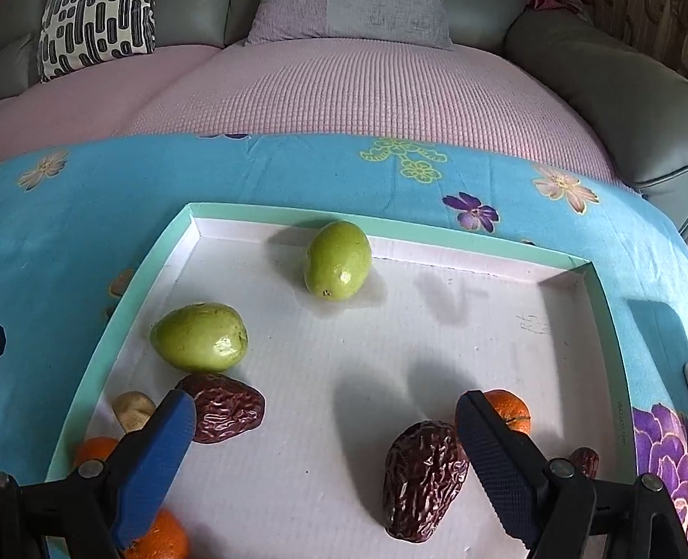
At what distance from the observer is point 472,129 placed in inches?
15.58

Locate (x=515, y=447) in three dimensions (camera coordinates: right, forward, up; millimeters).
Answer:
(45, 78, -43)

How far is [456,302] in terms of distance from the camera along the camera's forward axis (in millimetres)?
222

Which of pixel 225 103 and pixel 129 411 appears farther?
pixel 225 103

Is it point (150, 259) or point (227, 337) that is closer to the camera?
point (227, 337)

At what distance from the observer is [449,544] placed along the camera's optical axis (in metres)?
0.132

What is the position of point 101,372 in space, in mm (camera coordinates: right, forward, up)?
(-132, 160, -50)

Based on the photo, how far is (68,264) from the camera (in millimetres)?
235

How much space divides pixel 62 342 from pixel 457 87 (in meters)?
0.543

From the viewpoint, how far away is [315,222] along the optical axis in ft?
0.765

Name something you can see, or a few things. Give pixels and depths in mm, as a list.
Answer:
- large wrinkled dark-red date (423,480): 129 mm
- smaller wrinkled date (225,407): 150 mm
- small orange mandarin (511,410): 147 mm

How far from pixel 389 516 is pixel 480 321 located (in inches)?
5.11

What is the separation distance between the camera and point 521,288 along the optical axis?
0.763ft

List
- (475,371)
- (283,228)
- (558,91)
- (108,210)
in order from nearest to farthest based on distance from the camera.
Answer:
1. (475,371)
2. (283,228)
3. (108,210)
4. (558,91)

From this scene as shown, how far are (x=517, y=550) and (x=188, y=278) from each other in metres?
0.258

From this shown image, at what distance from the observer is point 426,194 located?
0.291m

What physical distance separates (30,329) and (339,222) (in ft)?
0.808

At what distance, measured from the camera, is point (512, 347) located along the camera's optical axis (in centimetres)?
20.3
